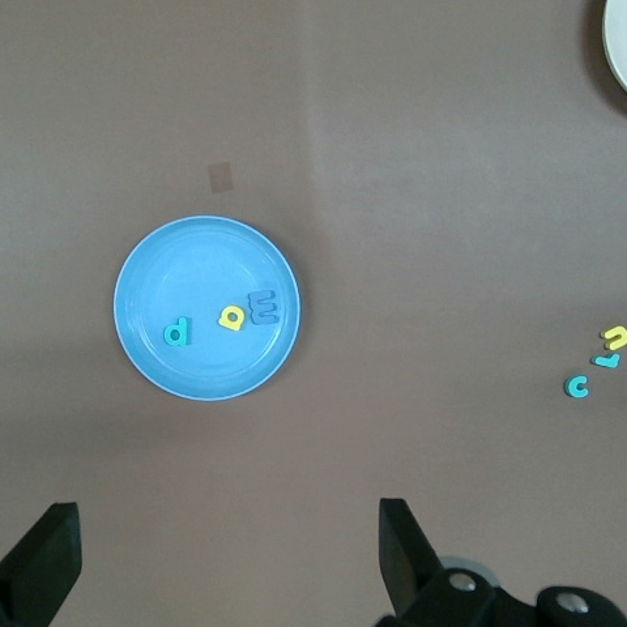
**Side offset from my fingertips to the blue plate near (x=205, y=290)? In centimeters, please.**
5.4 cm to the left

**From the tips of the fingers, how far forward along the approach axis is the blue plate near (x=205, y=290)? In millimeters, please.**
398 mm

